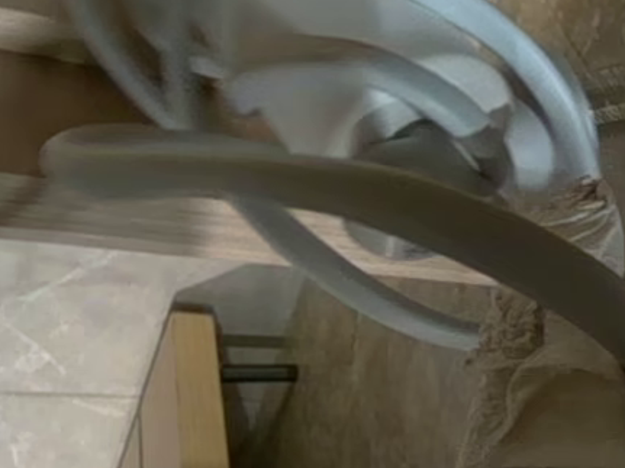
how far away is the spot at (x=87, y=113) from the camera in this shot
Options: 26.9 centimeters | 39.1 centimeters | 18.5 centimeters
39.1 centimeters
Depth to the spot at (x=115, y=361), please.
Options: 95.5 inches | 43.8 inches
43.8 inches
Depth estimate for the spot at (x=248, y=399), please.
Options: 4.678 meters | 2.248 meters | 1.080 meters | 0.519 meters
1.080 meters
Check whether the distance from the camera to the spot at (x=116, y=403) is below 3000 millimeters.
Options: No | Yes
Yes
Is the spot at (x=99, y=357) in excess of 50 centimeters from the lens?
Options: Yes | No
Yes
